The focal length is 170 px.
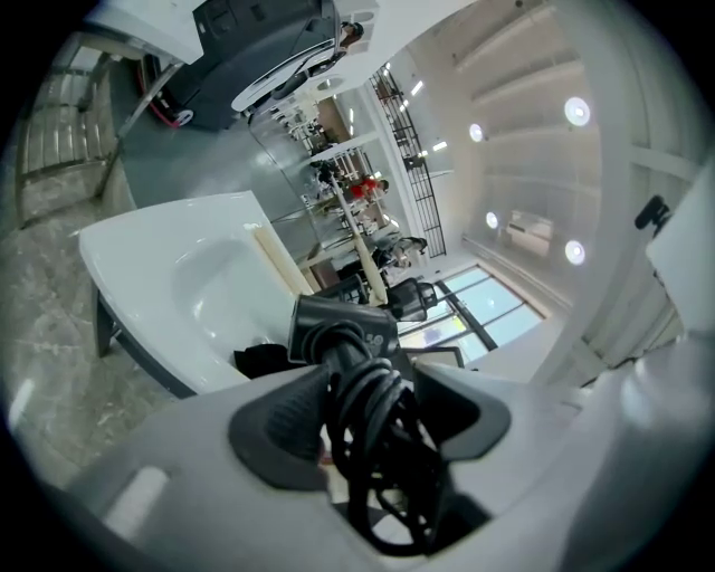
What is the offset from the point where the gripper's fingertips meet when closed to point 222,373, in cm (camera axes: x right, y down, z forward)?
(-20.4, 7.1, 6.5)

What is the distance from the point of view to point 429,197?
5.722 metres

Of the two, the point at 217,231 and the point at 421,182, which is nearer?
the point at 217,231

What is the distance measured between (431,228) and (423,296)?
5561 millimetres

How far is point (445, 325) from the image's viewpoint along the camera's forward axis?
4.880m

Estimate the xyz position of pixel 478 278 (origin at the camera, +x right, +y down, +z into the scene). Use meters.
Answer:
(4.188, -0.185, 5.586)

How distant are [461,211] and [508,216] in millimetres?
1931

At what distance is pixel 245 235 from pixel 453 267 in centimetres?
690.4

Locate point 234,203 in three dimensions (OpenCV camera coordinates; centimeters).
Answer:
(-30.5, -18.5, 31.2)

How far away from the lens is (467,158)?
458.1 centimetres

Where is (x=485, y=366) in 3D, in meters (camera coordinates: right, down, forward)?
(2.681, 1.870, 3.092)

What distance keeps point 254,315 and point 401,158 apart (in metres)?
6.262

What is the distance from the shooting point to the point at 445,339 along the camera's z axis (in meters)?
4.527

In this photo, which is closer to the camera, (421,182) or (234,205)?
(234,205)

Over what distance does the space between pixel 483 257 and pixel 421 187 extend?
3.577 metres

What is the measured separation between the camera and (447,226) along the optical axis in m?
6.388

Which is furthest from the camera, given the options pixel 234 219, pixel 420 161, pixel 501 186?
pixel 420 161

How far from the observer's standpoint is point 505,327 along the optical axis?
383.1cm

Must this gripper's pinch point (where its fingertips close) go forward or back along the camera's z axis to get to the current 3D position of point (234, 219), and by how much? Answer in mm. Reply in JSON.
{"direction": "forward", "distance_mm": 193}

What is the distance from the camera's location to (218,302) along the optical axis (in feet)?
1.003

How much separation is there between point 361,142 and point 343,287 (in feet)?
20.097

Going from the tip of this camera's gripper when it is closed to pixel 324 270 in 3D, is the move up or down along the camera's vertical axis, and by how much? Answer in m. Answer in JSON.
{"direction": "up", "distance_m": 0.127}

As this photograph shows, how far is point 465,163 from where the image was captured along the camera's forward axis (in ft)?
15.633

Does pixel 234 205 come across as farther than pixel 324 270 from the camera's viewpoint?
No

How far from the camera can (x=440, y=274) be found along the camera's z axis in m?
6.179

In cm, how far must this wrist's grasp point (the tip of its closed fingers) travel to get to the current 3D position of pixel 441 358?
104.6

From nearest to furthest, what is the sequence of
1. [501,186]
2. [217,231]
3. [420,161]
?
[217,231] < [501,186] < [420,161]
